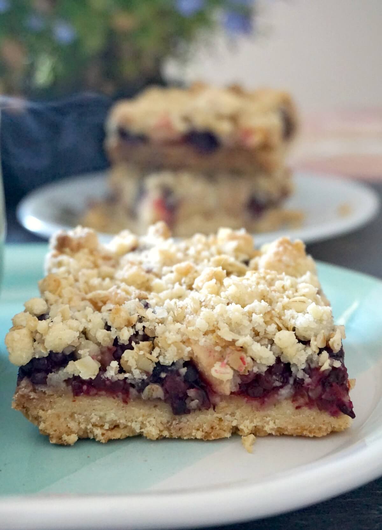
<question>What's your best estimate of how long the shortbread base layer at [161, 417] is?</question>
<answer>6.5 cm.</answer>
<question>wondering how long the slice of crumble bar at [178, 339] is</question>
<answer>6.4 cm.</answer>
